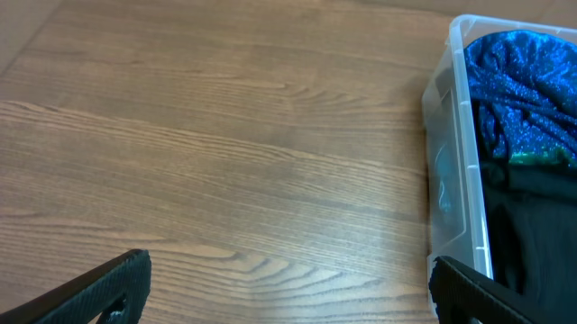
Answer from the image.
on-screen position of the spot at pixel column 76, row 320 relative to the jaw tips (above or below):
below
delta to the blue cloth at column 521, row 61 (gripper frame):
right: 0.261 metres, then up: 0.031 metres, then forward: 0.272 metres
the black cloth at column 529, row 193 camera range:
0.309 metres
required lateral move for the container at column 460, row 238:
right
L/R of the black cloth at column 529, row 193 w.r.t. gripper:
right
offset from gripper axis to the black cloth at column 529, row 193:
right: 0.257 metres, then down: 0.093 metres
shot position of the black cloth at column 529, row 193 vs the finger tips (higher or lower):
higher
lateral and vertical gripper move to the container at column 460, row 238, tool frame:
right: 0.172 metres, then down: 0.124 metres
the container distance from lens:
0.291 metres
